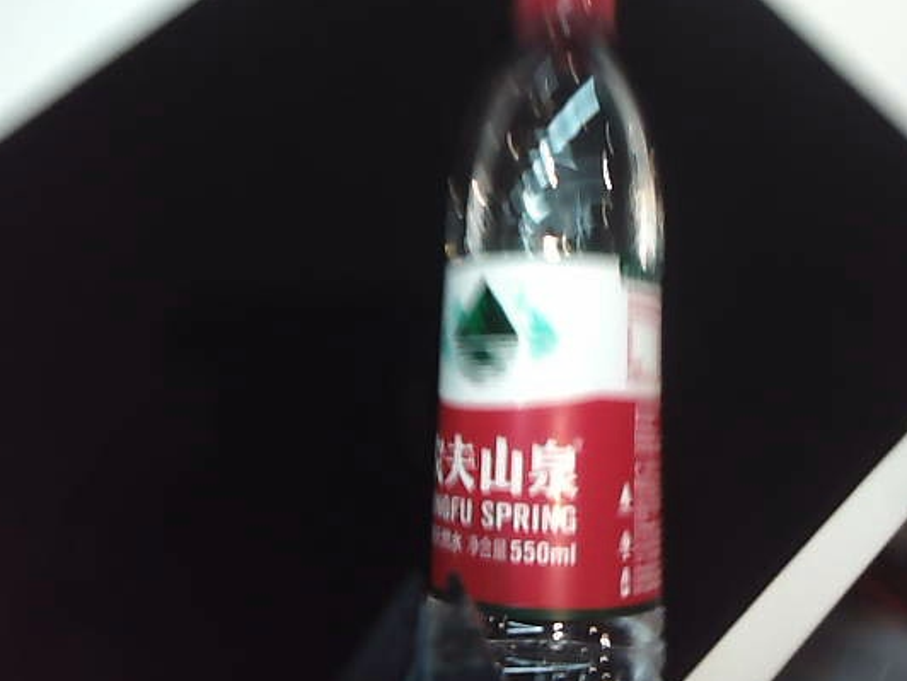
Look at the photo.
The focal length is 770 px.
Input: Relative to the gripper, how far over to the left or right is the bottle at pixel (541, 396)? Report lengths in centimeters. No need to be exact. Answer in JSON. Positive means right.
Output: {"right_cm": 2}
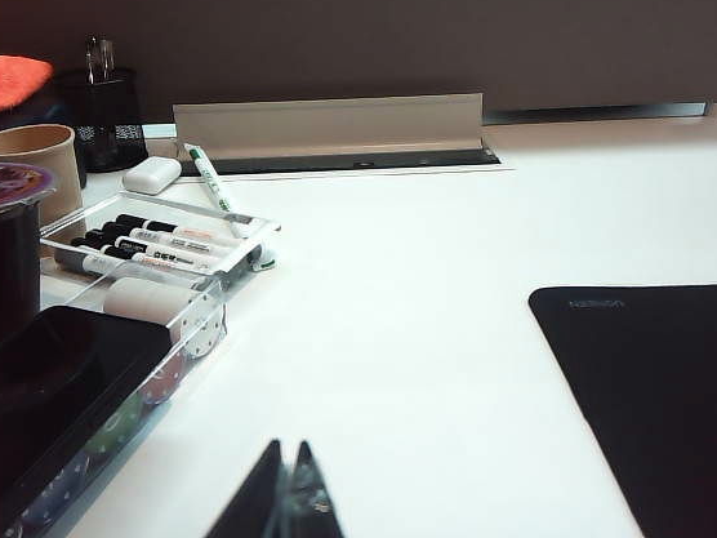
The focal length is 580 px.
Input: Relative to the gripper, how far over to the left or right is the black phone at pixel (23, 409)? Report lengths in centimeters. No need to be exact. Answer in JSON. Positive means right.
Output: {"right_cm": -13}
